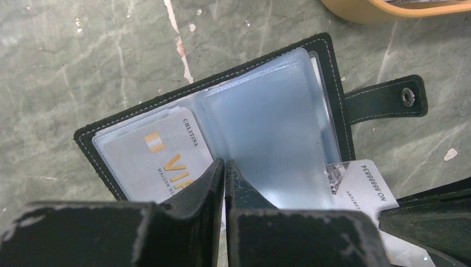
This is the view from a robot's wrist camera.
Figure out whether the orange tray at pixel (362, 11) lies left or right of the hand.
right
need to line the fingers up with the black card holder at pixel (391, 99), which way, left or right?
right
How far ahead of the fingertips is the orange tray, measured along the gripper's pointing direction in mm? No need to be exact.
31
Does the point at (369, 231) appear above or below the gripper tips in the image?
below
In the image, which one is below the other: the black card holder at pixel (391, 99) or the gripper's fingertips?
the gripper's fingertips
